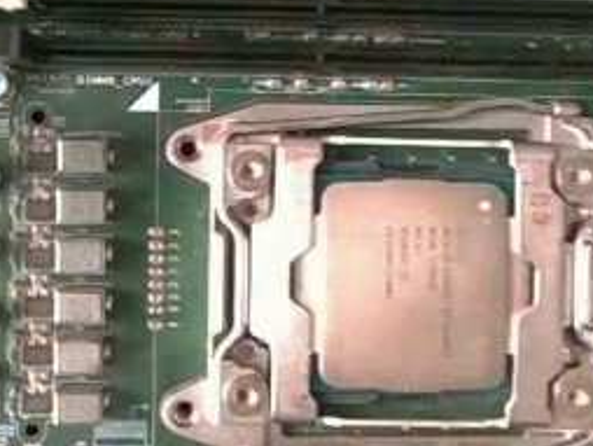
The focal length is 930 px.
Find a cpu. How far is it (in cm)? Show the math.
Position in the image: (412, 281)
Endpoints: (297, 286), (510, 286)
Size in the image = 510 − 297 = 213 px
Actual size ≈ 4.4 cm
Distance = focal length × actual size ÷ size in the image = 930 × 4.4 ÷ 213 = 19.2 cm
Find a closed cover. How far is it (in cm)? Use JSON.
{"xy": [570, 267], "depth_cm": 19.4}
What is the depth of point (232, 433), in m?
0.195
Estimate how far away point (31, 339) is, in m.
0.195
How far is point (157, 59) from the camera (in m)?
0.195
